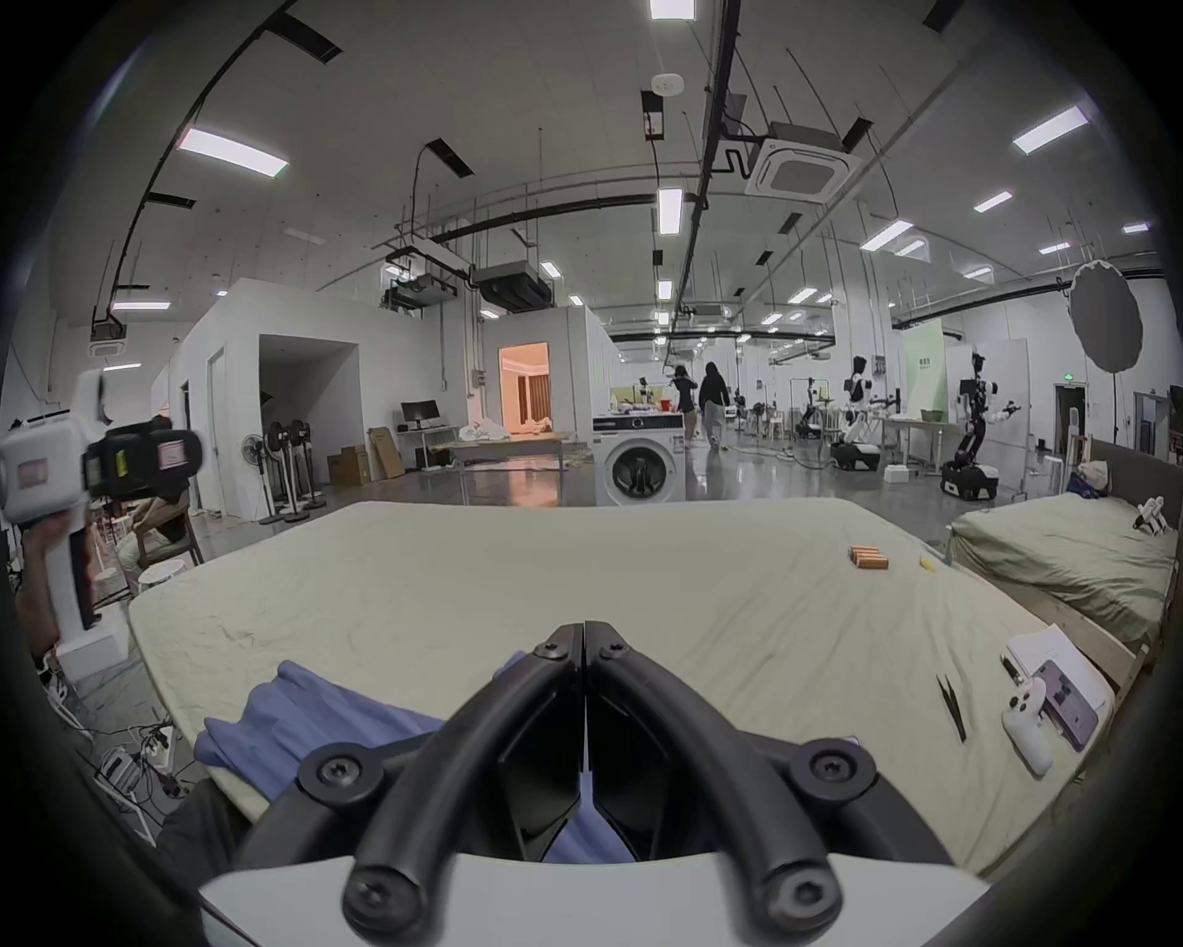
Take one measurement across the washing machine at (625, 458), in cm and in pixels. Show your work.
True size ≈ 58.6 cm
Endpoints: (594, 460), (683, 457)
Size in the image = √((683 − 594)² + (460 − 457)²) = 89 px
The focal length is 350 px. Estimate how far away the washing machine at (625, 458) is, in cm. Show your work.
Distance = focal length × true size ÷ size in the image = 350 × 58.6 ÷ 89 = 230.4 cm
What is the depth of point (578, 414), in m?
7.251
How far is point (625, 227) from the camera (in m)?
7.025
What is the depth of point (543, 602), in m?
0.610
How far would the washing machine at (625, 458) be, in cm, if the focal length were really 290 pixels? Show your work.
Distance = focal length × true size ÷ size in the image = 290 × 58.6 ÷ 89 = 190.9 cm
